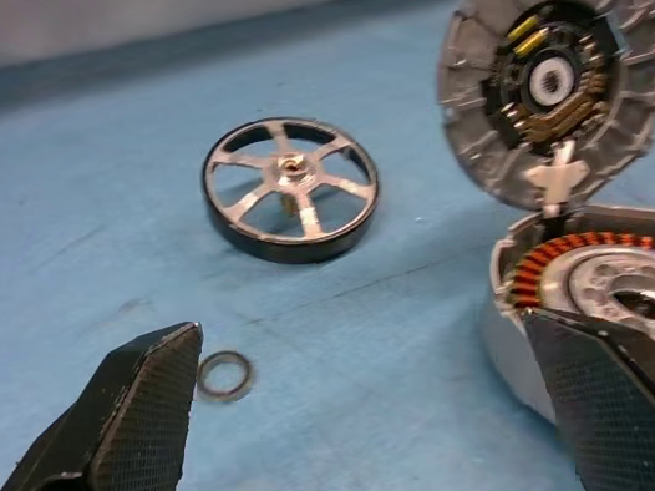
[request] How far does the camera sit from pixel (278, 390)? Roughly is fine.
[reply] 170mm
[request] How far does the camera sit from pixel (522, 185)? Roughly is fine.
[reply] 178mm
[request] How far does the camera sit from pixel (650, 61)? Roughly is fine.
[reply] 178mm
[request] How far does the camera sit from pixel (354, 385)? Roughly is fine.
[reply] 170mm
